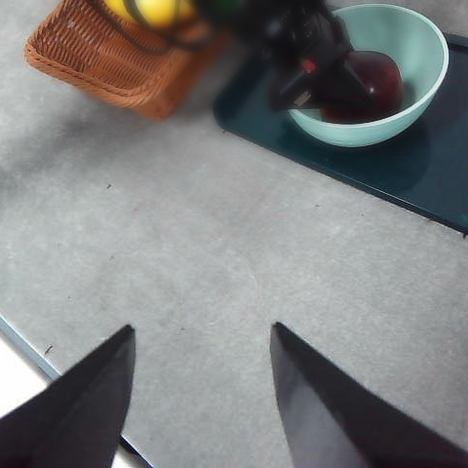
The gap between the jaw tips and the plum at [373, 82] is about 26.8cm.
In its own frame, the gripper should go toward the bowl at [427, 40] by 16.6cm right and 8.7cm up.
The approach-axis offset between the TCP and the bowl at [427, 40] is 25.0cm.
